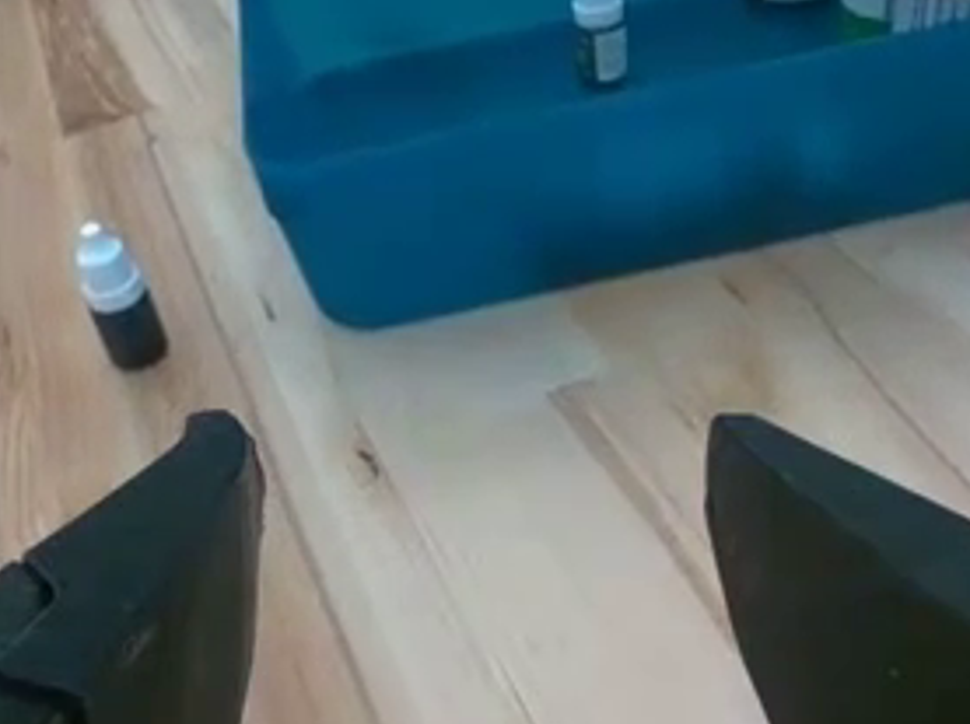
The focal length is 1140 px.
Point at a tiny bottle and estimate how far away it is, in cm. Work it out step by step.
Position in the image: (113, 288)
Edges: (87, 226), (147, 364)
Span in pixels = sqrt((147 - 87)**2 + (364 - 226)**2) = 150 px
Actual span ~ 4.7 cm
Depth = focal length * actual span / span in pixels = 1140 * 4.7 / 150 = 35.7 cm
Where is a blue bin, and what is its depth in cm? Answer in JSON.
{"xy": [470, 183], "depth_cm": 31.1}
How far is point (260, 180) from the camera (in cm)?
30.6
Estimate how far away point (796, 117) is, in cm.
31.2
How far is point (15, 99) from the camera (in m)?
0.520
